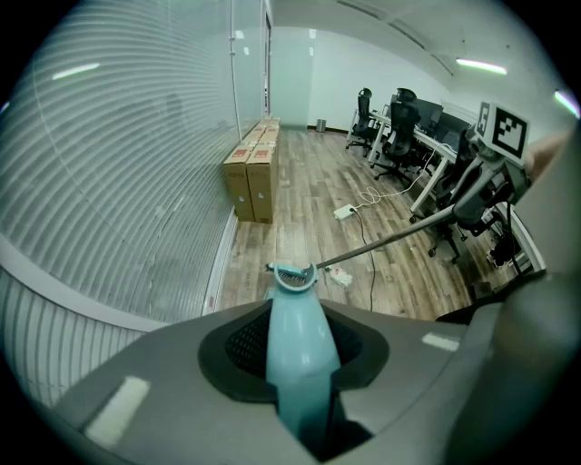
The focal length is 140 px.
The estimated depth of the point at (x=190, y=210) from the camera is 18.3 inches.
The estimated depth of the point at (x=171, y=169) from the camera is 13.0 inches.
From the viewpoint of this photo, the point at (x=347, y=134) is 121.1 inches away.
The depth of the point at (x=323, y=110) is 104.7 inches.
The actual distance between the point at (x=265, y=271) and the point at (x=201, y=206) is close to 18.8 inches.
